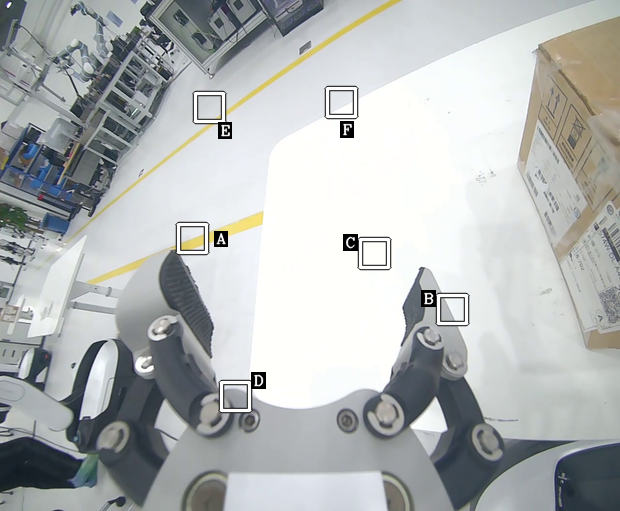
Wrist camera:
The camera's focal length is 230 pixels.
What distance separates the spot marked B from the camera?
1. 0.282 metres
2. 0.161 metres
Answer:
1
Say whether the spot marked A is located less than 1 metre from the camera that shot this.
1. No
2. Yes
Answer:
1
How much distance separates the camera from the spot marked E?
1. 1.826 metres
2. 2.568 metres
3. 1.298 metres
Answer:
2
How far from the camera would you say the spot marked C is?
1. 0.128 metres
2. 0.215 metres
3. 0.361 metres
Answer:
3
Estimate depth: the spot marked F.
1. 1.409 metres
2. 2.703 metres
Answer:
1
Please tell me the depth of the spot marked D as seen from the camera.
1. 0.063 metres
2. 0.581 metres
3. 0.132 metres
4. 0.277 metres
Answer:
1
